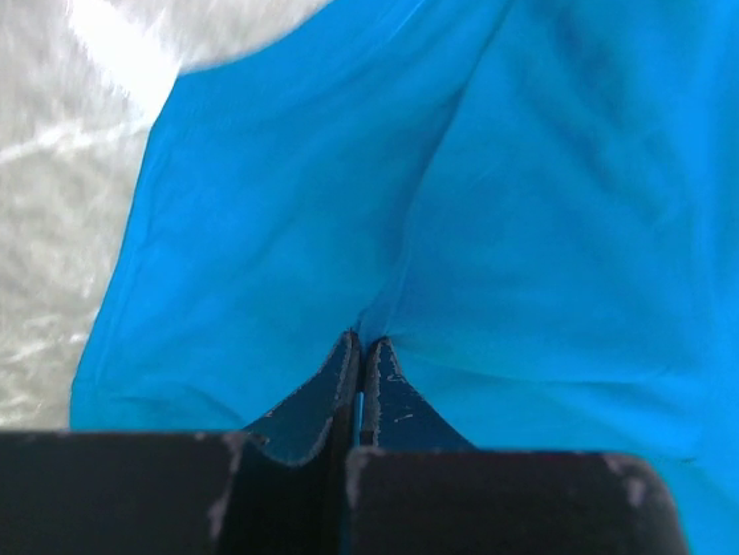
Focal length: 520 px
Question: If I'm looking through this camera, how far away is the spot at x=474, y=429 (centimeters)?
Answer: I'd estimate 25.9 centimeters.

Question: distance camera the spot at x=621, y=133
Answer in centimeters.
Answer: 20.7 centimeters or so.

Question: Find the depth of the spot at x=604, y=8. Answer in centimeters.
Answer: Estimated at 18.8 centimeters.

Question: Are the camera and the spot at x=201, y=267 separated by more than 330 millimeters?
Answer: No

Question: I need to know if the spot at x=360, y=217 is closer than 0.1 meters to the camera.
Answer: No

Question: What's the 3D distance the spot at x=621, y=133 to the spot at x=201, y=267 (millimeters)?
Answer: They're about 183 millimeters apart.

